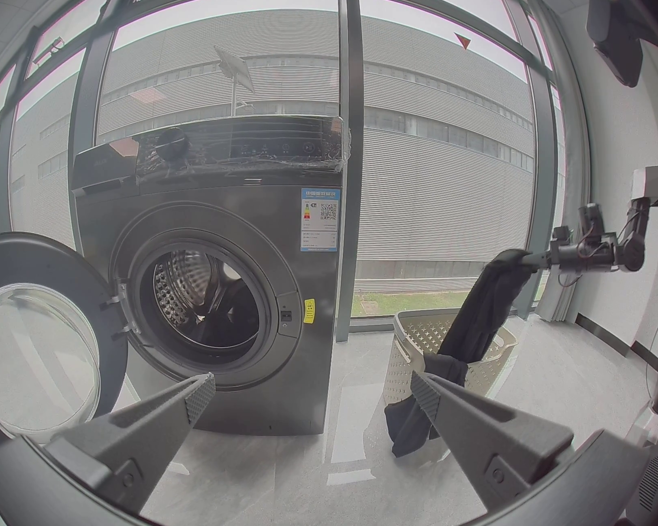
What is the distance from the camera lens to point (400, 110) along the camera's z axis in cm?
87.7

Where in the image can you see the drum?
(197, 300)

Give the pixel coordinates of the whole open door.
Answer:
(24,341)

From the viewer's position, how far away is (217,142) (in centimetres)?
29.4

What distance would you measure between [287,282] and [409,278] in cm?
94.1

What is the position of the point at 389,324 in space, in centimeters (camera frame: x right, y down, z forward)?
(34.8, 35.2, 116.7)

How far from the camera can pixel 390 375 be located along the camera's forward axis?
66.3 cm

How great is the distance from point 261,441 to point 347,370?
0.461 metres

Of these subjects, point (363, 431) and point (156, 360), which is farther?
point (363, 431)

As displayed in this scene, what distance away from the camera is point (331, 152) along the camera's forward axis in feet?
1.068

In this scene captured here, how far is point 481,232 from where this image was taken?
1.155 m

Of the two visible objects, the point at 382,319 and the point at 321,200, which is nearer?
the point at 321,200

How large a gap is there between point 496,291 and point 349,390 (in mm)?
635

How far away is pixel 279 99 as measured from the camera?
2.674ft

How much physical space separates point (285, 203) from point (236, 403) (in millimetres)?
523

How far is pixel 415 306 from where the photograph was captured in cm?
122.8

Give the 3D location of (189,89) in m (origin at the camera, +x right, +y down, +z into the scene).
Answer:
(-0.660, -0.873, 0.724)

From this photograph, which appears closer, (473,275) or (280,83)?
(280,83)

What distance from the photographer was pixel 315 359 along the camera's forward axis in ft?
1.470
